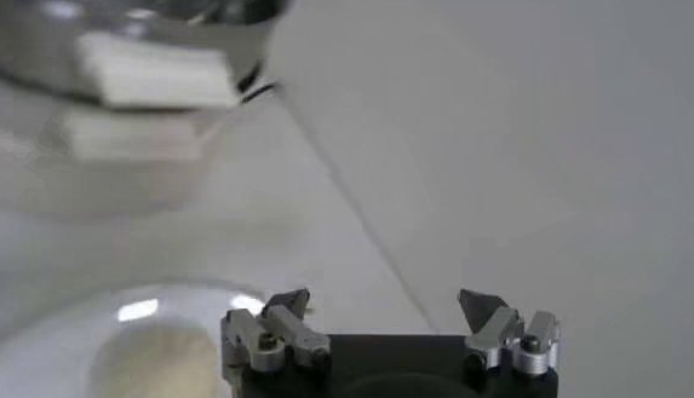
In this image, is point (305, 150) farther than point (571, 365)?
Yes

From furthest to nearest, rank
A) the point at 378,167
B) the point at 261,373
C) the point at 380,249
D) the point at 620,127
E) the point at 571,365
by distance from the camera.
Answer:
the point at 378,167, the point at 380,249, the point at 571,365, the point at 620,127, the point at 261,373

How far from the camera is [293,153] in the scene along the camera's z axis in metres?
0.497

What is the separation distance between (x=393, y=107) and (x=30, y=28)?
1.237 feet

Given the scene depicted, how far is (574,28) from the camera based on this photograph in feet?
1.190

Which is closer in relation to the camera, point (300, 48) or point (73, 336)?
point (73, 336)

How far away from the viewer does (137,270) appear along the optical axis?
33.7cm

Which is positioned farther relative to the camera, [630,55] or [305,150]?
[305,150]

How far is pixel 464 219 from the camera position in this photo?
0.482m

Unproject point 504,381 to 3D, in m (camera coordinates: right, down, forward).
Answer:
(0.056, 0.065, 0.137)

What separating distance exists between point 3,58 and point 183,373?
269 millimetres

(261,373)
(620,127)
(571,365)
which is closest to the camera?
(261,373)

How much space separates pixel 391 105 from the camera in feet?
1.754

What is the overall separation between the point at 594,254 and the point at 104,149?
455mm

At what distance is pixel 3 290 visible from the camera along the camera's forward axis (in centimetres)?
29.3

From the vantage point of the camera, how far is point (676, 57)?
0.302m

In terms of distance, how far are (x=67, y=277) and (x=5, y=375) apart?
0.238 feet

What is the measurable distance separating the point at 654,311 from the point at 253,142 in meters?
0.435

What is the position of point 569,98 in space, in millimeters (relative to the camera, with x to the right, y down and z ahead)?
(215, -97, 371)

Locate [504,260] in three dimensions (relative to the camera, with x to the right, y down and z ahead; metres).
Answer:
(0.179, 0.070, 0.442)

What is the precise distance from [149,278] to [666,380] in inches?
17.66

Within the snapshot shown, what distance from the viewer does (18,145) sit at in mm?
347

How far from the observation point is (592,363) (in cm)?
37.1
